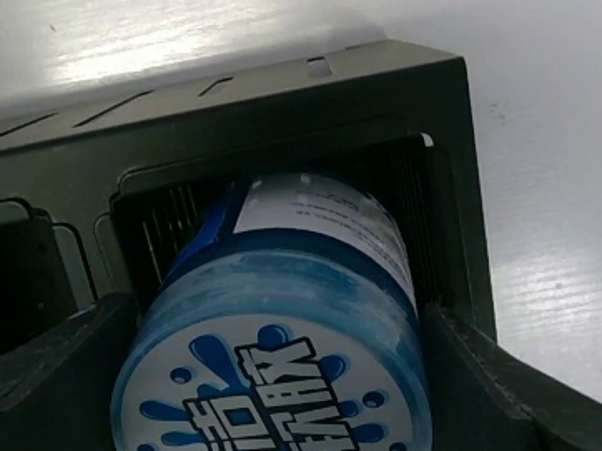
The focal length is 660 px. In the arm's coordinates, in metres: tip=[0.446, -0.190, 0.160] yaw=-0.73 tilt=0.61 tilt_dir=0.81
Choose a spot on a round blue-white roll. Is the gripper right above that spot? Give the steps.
Round blue-white roll: pixel (270, 411)
Going straight down, the gripper lands at: (276, 315)
Offset right in the picture: about 0.000 m
Offset up in the picture: about -0.004 m
Picture right, in the arm's axes = (cos(yaw), sin(yaw)) = (cos(-0.73), sin(-0.73)) = (0.745, -0.667)
Picture up, in the arm's axes = (-sin(yaw), cos(yaw)) = (0.667, 0.745)
Move = offset right * picture right + offset up * picture up = 0.000 * (0.745, -0.667) + (-0.004) * (0.667, 0.745) = (-0.003, -0.003) m
New position = tip + move = (0.446, -0.190) + (-0.003, -0.003) = (0.443, -0.193) m
Distance to move = sqrt((-0.003)^2 + (-0.003)^2) = 0.004 m
Lined up (within 0.02 m)? 0.004 < 0.02, so yes
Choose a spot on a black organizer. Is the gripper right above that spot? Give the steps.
Black organizer: pixel (270, 112)
Going straight down, the gripper lands at: (276, 315)
Offset right in the picture: about -0.001 m
Offset up in the picture: about 0.045 m
Picture right, in the arm's axes = (cos(yaw), sin(yaw)) = (cos(-0.73), sin(-0.73)) = (0.745, -0.667)
Picture up, in the arm's axes = (-sin(yaw), cos(yaw)) = (0.667, 0.745)
Move = offset right * picture right + offset up * picture up = -0.001 * (0.745, -0.667) + 0.045 * (0.667, 0.745) = (0.029, 0.034) m
New position = tip + move = (0.446, -0.190) + (0.029, 0.034) = (0.475, -0.156) m
Distance to move = sqrt(0.029^2 + 0.034^2) = 0.045 m
Lined up (within 0.02 m)? 0.045 >= 0.02, so no
